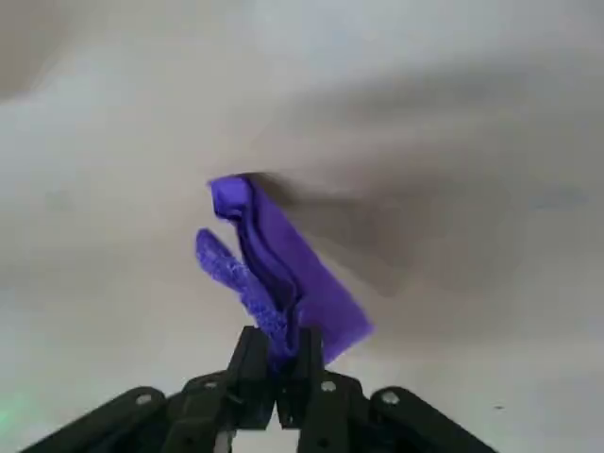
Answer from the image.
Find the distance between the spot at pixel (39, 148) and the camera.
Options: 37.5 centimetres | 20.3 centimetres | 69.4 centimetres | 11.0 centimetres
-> 37.5 centimetres
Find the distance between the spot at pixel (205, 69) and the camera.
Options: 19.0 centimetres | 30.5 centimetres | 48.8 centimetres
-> 30.5 centimetres
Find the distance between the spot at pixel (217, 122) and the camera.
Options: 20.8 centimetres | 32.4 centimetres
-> 32.4 centimetres
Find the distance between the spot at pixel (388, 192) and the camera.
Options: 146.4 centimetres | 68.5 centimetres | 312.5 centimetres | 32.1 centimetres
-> 32.1 centimetres
